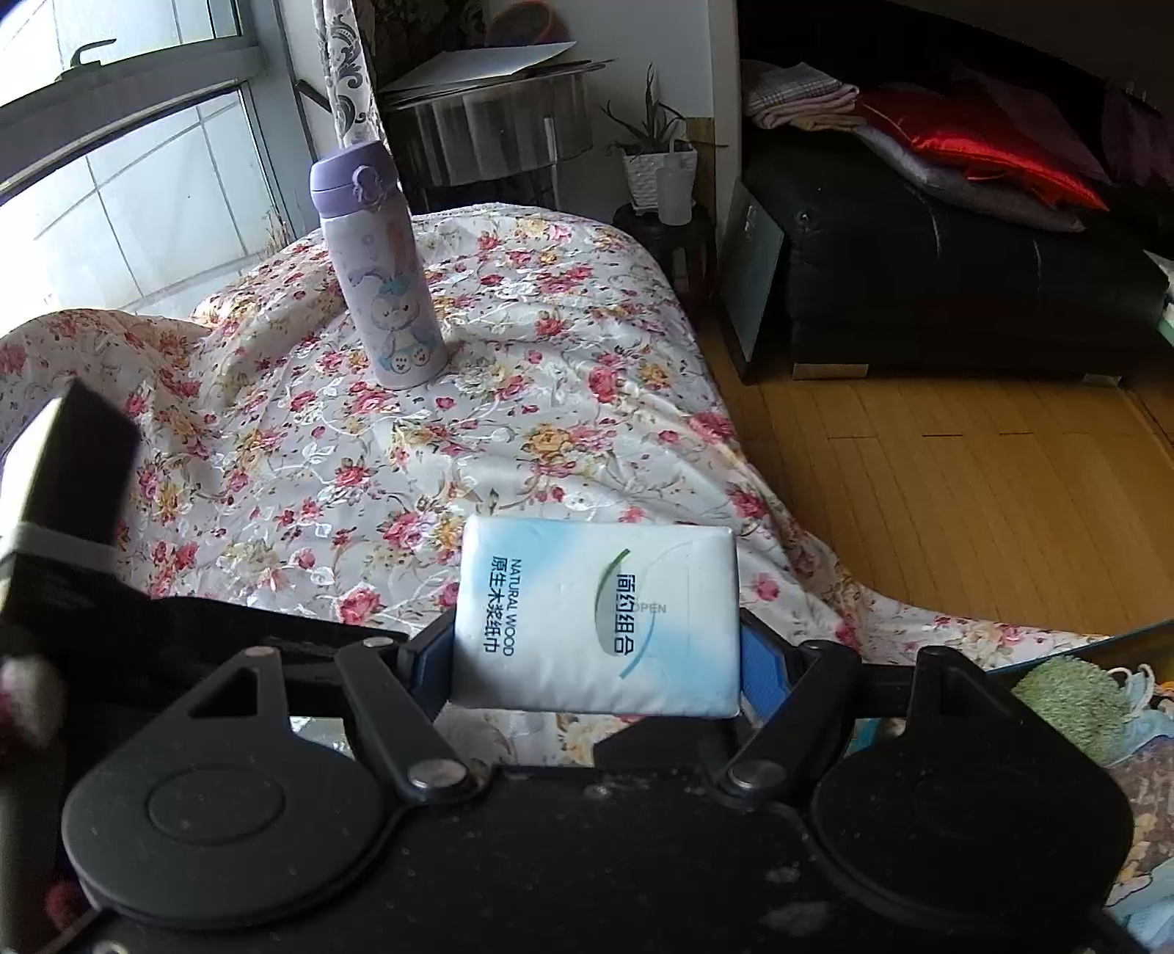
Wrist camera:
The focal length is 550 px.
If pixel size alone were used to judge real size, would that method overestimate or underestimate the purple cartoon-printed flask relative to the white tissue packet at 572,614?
underestimate
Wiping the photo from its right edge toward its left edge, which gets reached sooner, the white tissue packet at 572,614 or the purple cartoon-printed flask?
the white tissue packet
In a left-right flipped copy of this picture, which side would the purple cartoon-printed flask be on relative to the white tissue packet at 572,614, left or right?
right
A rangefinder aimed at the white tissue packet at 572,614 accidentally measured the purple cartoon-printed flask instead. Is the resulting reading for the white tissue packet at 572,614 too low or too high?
too high
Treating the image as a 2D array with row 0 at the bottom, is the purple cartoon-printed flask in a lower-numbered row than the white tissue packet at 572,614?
no
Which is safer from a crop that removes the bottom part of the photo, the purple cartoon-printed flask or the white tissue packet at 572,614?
the purple cartoon-printed flask
